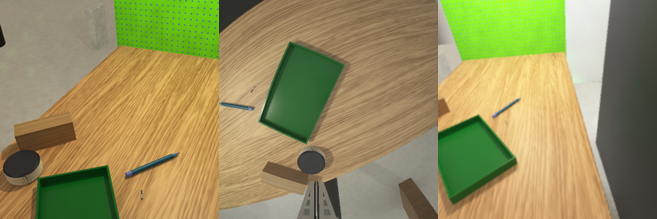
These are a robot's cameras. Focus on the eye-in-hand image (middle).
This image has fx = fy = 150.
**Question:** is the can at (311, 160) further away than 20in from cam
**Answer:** Nope

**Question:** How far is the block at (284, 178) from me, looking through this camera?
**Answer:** ~0.382m

